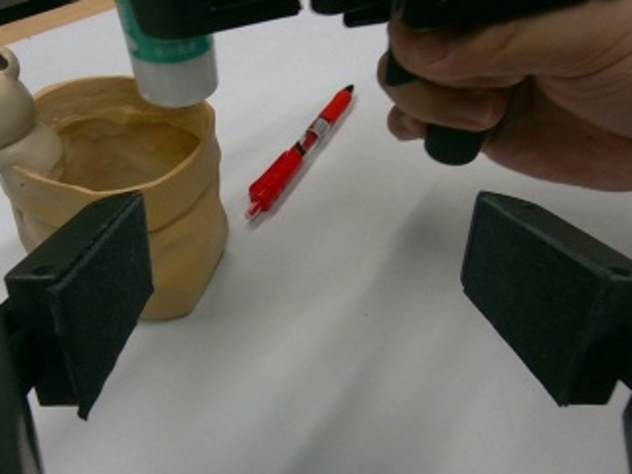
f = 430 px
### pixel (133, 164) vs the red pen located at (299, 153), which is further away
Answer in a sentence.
Seen from the camera, of pixel (133, 164) and the red pen located at (299, 153) the further one is the red pen located at (299, 153).

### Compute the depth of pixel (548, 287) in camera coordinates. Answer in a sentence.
The camera's distance to pixel (548, 287) comes out to 86 millimetres.

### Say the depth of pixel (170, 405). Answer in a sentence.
Pixel (170, 405) lies at roughly 156 millimetres from the camera.

